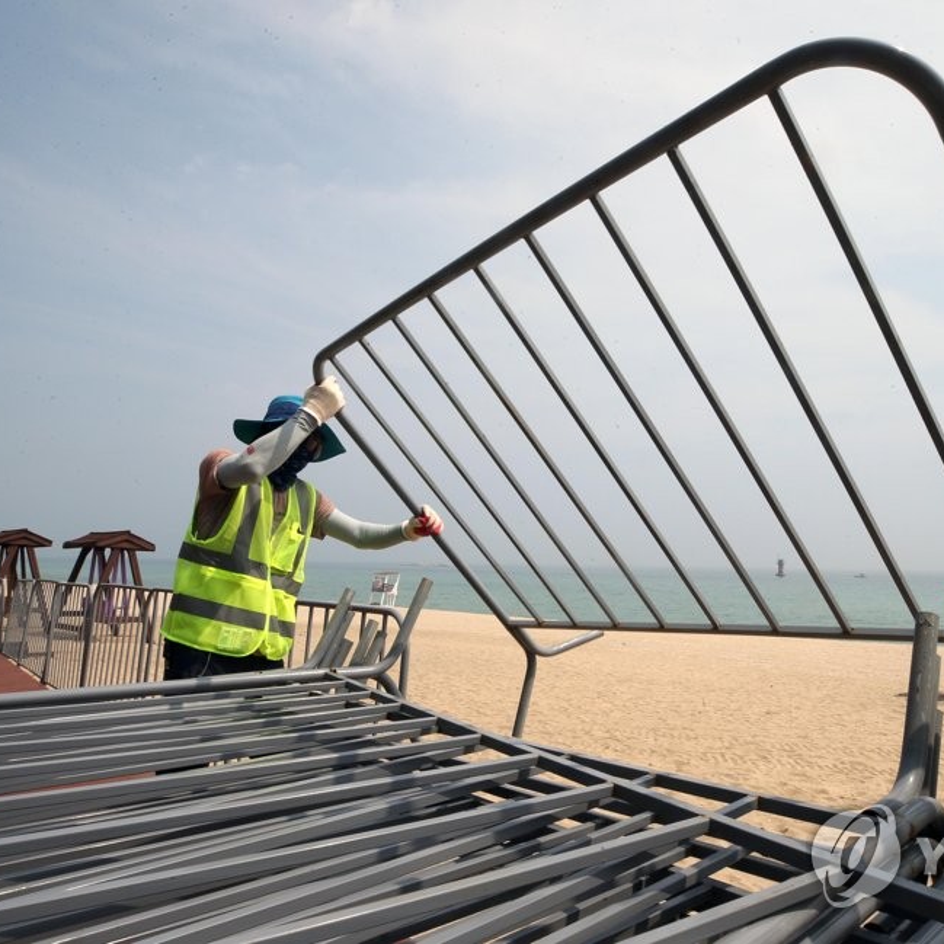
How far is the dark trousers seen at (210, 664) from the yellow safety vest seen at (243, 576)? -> roughly 0.27 m
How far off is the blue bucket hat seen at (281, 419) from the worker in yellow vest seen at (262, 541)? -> roughly 0.42 m
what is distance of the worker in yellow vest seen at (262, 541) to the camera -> roughly 2.71 m
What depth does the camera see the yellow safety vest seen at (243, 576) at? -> roughly 2.64 m
